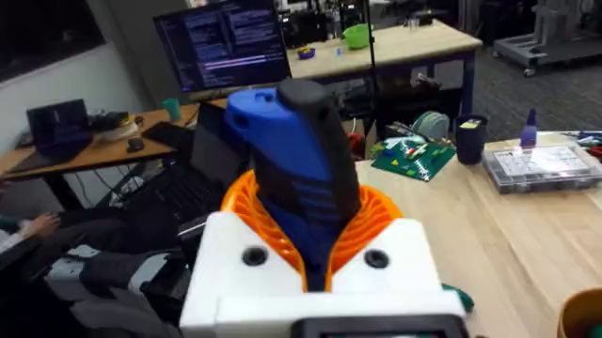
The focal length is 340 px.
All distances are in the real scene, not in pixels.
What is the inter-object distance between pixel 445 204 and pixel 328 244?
0.638 m

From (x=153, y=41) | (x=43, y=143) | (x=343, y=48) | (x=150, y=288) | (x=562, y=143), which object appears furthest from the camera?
(x=153, y=41)

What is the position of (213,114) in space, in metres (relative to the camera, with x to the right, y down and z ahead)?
(-0.284, -0.154, 1.061)

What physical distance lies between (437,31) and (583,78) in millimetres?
1744

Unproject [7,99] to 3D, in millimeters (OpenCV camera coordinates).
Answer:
(-1841, -396, 2122)

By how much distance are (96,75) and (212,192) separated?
8.611 feet

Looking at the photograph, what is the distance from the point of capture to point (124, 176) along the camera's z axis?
122.39 inches

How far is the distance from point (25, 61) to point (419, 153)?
8.801 ft

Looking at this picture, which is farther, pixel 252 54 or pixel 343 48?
pixel 343 48

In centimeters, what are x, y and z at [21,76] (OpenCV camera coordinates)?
(-186.4, -57.6, 225.4)

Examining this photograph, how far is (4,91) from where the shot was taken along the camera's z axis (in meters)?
2.112

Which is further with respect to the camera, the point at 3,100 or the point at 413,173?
the point at 3,100

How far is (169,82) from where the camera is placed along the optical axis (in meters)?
3.304

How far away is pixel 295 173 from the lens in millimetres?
160

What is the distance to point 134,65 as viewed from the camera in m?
3.396

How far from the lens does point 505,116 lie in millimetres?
2850

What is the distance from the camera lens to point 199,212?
900 mm

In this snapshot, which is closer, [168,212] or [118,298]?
[118,298]

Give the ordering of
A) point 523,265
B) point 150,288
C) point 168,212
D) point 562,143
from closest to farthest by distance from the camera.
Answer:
point 150,288, point 523,265, point 562,143, point 168,212

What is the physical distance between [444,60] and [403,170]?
1541 millimetres

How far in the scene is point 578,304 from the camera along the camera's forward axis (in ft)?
1.351

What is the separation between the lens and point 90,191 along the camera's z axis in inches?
106.89

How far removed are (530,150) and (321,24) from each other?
291.3 cm
